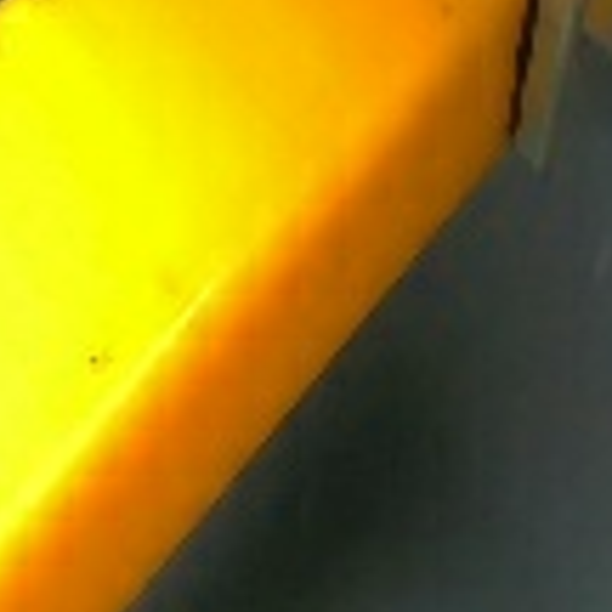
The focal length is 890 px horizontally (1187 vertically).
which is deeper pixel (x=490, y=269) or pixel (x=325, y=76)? pixel (x=490, y=269)
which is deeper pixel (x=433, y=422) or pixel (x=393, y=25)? pixel (x=433, y=422)
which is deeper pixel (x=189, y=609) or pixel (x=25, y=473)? pixel (x=189, y=609)
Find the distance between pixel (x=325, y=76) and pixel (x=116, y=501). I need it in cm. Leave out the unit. 4.2
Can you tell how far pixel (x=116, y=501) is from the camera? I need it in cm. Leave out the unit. 9.7
